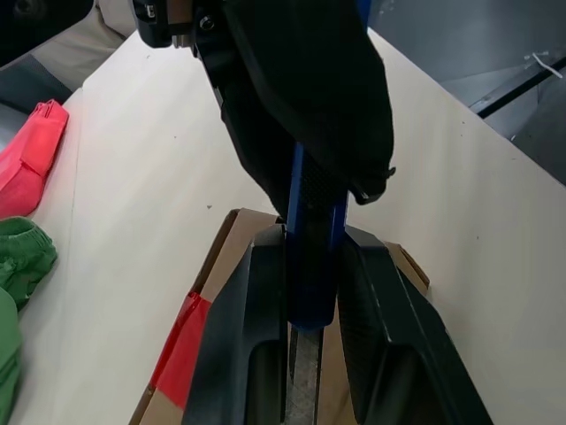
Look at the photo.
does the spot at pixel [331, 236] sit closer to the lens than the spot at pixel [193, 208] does yes
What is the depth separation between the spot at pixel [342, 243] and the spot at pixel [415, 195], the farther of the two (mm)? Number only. 123
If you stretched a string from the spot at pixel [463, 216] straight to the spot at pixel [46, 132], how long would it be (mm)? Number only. 585
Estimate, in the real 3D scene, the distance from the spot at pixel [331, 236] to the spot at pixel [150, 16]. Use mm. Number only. 103
